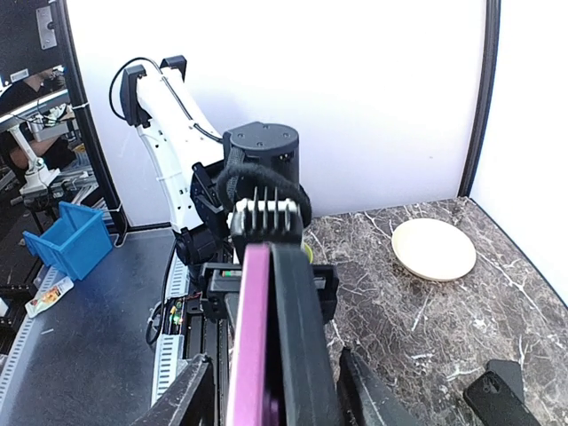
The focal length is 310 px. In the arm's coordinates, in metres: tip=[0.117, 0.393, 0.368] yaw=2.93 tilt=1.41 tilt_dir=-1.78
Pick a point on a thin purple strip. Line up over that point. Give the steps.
Thin purple strip: pixel (249, 352)
Going straight down, the gripper lands: below the image
Offset right in the image ≈ -0.005 m
Offset up in the image ≈ -0.010 m (as if seen from straight overhead; perspective puts the point's pixel above the landing spot)
Image right, in the arm's axes = (cos(yaw), sin(yaw)) = (cos(2.93), sin(2.93)) = (-0.978, 0.210)
Image up, in the arm's axes = (-sin(yaw), cos(yaw)) = (-0.210, -0.978)
Move = offset right * image right + offset up * image up = -0.005 * (-0.978, 0.210) + (-0.010) * (-0.210, -0.978) = (0.007, 0.009) m
New position = tip + move = (0.117, 0.393) + (0.007, 0.009) = (0.124, 0.402) m
Length of the move = sqrt(0.007^2 + 0.009^2) = 0.011 m
Lined up already (within 0.02 m)? 0.011 < 0.02, so yes
